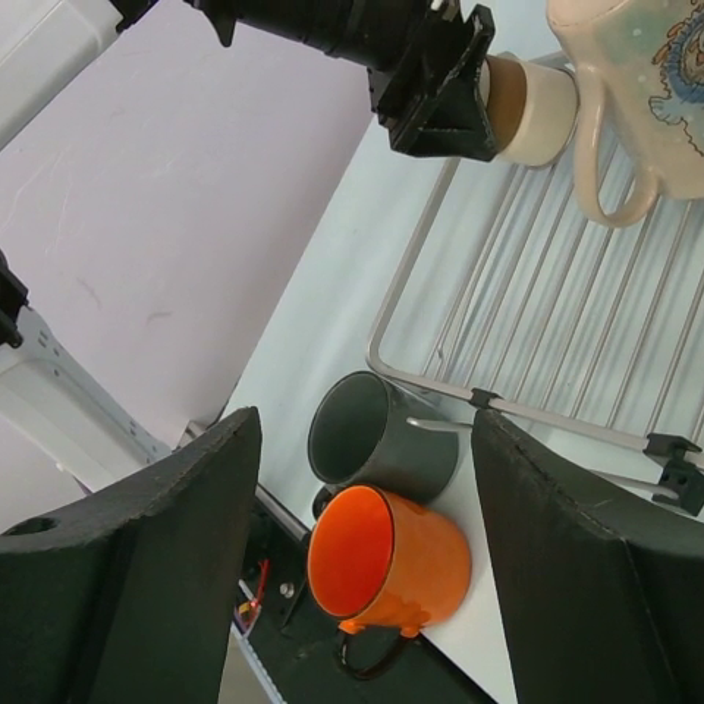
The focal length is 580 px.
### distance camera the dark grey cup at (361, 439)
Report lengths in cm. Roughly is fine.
48 cm

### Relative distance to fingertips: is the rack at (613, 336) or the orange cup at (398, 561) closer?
the orange cup

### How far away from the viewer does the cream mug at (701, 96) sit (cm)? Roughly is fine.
29 cm

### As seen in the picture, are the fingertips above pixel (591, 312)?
no

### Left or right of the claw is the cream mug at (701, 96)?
right

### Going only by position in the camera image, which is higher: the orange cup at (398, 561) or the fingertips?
the fingertips

